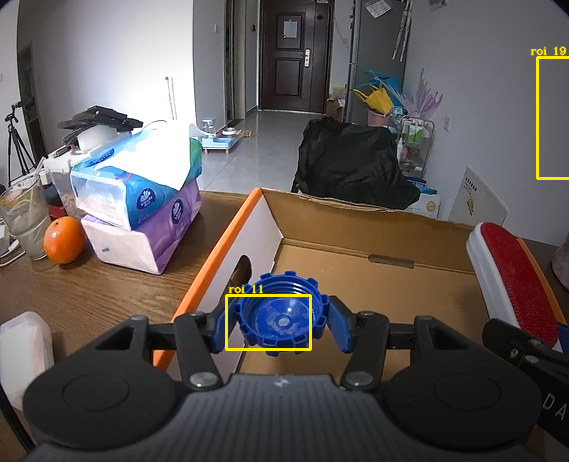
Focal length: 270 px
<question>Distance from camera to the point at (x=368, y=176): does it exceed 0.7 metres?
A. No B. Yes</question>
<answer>B</answer>
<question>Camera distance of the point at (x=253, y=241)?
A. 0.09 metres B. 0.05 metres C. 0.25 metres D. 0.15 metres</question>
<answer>C</answer>
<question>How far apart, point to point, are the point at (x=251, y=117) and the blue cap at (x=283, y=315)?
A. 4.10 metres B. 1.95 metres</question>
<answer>A</answer>
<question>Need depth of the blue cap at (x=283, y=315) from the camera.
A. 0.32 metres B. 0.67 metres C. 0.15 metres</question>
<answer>C</answer>
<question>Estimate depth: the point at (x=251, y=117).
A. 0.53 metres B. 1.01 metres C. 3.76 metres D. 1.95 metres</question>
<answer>C</answer>
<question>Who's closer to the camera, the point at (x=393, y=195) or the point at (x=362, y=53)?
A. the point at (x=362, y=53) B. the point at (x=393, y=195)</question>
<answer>B</answer>
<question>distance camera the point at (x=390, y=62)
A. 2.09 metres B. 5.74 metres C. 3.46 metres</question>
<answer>A</answer>
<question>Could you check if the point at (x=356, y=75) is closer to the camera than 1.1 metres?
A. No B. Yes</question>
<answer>A</answer>
